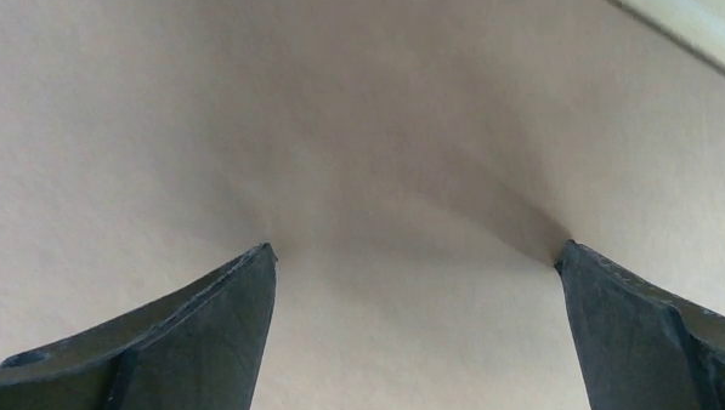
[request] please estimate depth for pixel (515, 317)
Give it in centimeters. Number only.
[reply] 15.6
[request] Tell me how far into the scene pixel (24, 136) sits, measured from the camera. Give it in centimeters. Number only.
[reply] 15.3
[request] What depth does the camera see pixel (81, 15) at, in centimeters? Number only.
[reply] 13.8
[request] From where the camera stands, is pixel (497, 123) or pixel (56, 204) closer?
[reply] pixel (497, 123)
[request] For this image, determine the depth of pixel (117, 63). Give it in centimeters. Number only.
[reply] 14.2
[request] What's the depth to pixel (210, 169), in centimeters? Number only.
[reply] 15.0
